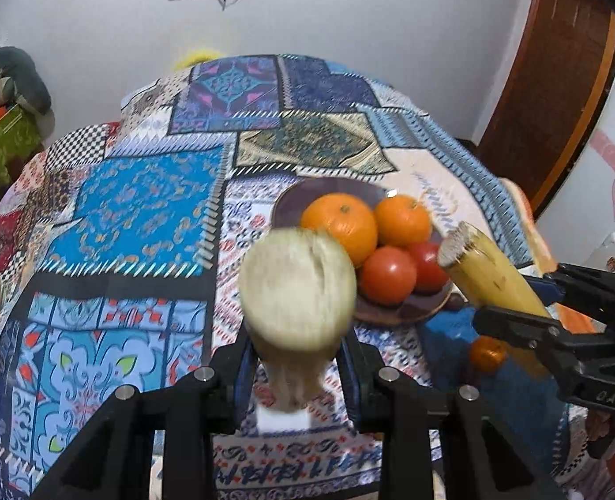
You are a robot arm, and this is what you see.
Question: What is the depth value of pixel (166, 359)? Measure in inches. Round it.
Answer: The camera is 6 inches from pixel (166, 359).

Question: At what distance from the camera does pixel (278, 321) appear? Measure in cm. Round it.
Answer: 7 centimeters from the camera.

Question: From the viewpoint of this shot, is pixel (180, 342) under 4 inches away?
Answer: no

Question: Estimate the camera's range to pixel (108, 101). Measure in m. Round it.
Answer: Close to 0.94 meters.

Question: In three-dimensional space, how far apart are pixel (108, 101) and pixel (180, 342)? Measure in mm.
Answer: Somewhere around 1461 millimeters.

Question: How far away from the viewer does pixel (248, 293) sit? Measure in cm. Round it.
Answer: The camera is 8 centimeters from pixel (248, 293).

